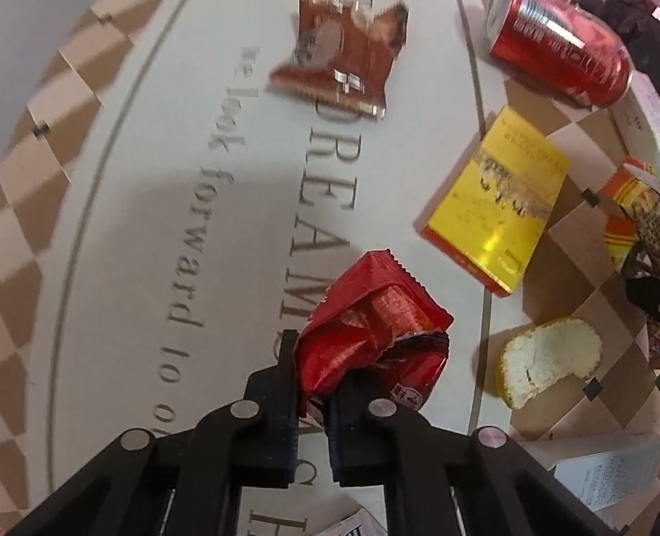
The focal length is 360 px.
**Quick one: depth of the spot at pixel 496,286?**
Roughly 164mm

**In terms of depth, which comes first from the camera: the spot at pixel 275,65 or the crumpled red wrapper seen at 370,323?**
The crumpled red wrapper seen at 370,323

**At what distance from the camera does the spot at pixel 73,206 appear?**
Roughly 171mm

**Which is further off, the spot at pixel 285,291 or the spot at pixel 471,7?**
The spot at pixel 471,7

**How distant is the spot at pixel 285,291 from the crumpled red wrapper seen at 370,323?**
Roughly 77mm

